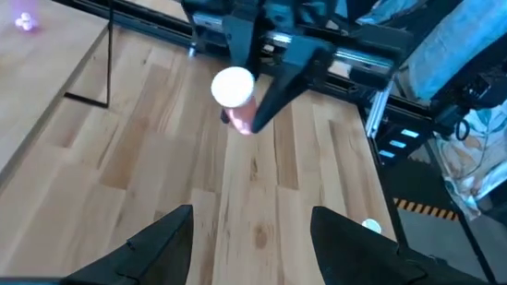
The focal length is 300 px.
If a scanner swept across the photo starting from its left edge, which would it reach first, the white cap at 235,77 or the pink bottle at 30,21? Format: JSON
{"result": "the pink bottle"}
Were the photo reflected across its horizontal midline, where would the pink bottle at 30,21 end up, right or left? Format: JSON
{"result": "left"}
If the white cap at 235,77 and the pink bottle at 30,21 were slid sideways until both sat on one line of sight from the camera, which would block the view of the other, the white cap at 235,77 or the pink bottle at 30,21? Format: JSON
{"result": "the white cap"}
